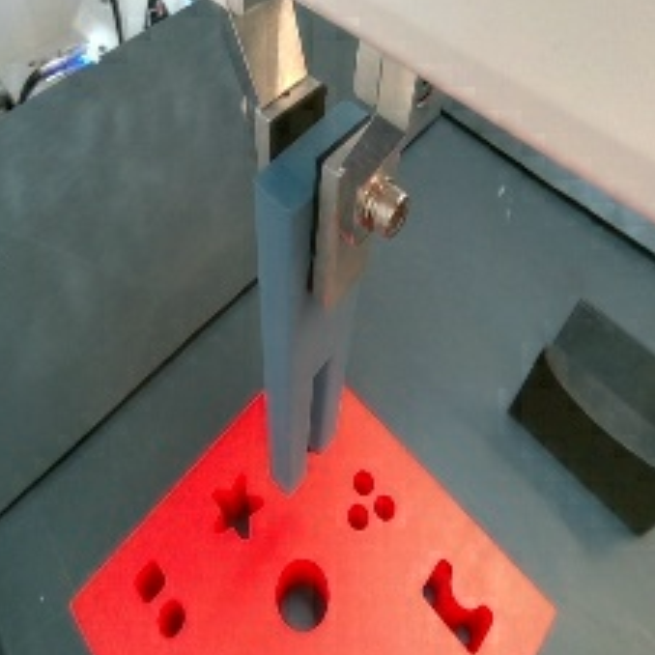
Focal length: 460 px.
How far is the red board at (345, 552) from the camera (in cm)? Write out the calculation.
True size ≈ 27.0 cm
Endpoints: (114, 552), (502, 552)
Apparent size = 502 - 114 = 388 px
Distance from the camera = focal length * true size / apparent size = 460 * 27.0 / 388 = 32.0 cm
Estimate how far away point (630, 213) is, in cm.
49.0
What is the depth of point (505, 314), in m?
0.46
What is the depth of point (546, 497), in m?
0.38
